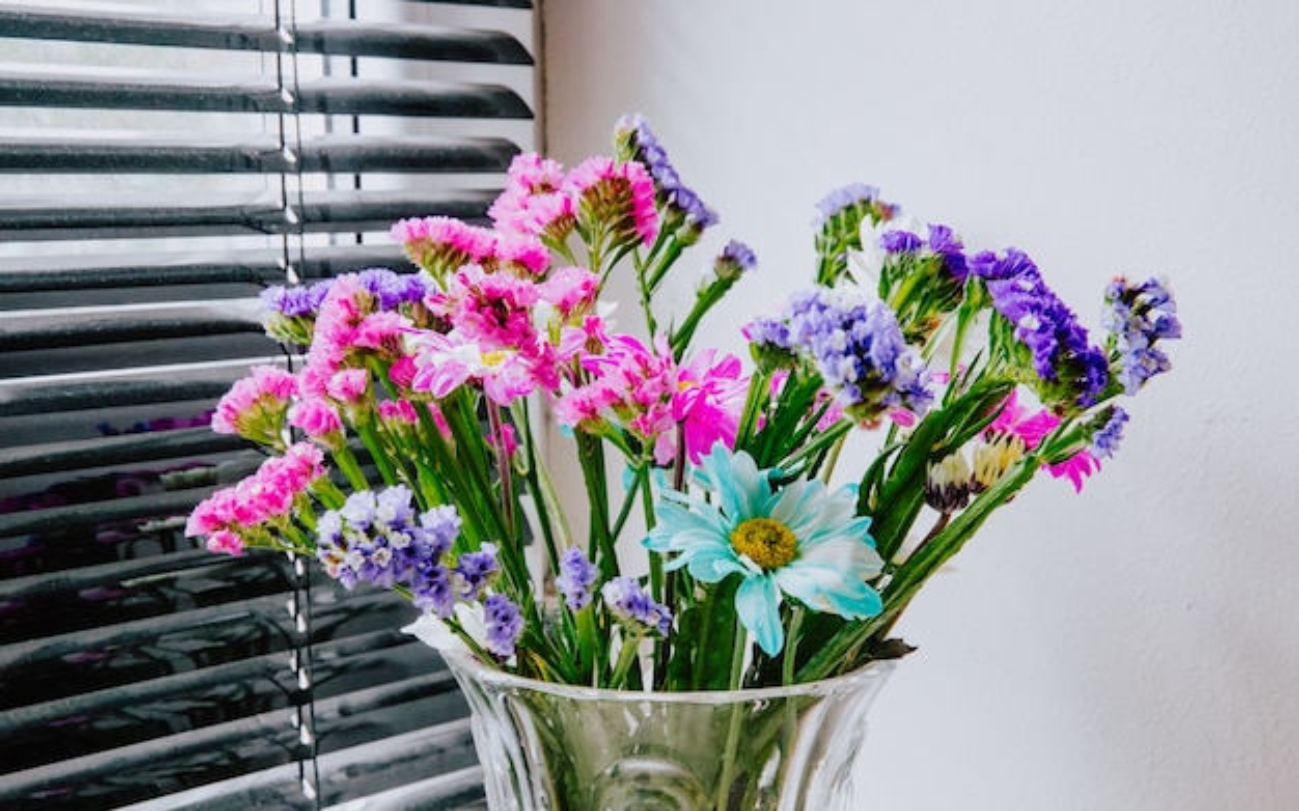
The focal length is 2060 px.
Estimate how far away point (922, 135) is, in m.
0.87
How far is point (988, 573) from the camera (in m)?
0.86
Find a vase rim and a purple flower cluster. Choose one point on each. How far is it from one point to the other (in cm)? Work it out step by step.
Vase rim: pixel (671, 697), depth ≈ 68.5 cm
Purple flower cluster: pixel (851, 349), depth ≈ 61.8 cm
Offset across the image ≈ 12.6 cm
Depth offset = 68.5 − 61.8 = 6.7 cm
Total distance = √(offset across the image² + depth offset²) = √(12.6² + 6.7²) = 14.3 cm
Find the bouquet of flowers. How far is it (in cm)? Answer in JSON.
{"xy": [669, 432], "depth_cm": 74.2}
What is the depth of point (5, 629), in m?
0.86
